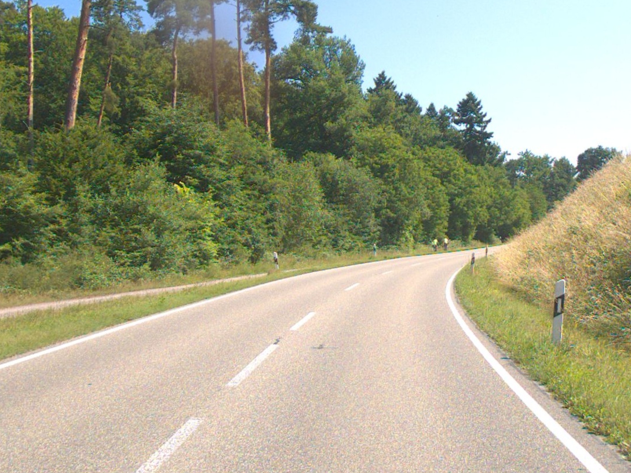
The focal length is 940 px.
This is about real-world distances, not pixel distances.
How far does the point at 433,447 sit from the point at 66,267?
105 ft

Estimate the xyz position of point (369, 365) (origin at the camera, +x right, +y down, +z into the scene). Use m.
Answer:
(0.67, 1.51, 11.45)

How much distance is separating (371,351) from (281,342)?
170cm

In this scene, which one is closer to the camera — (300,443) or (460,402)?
(300,443)

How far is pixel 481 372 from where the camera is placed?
10826 mm

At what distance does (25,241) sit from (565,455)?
3249 cm

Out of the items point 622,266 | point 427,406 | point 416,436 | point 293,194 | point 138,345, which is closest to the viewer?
point 416,436

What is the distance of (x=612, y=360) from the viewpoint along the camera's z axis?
10.9m

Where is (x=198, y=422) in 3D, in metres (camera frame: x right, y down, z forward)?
(-0.97, 1.48, 7.86)

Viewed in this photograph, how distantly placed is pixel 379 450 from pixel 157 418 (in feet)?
7.10

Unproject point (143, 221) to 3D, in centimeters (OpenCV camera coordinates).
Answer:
(-827, -68, 4577)

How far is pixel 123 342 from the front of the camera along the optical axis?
551 inches

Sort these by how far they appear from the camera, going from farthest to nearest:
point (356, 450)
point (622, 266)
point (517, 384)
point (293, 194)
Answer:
point (293, 194)
point (622, 266)
point (517, 384)
point (356, 450)

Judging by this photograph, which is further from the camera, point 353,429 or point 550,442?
point 353,429

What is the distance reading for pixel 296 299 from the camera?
78.1 feet

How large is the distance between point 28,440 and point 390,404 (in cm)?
324

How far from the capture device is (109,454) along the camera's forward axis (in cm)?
673

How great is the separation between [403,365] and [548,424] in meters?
3.83

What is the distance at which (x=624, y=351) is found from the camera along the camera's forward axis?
38.0ft

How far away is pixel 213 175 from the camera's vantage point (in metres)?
57.3

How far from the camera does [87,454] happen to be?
22.2ft

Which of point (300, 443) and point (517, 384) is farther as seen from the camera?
point (517, 384)

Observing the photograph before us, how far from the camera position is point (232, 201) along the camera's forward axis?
57758 millimetres
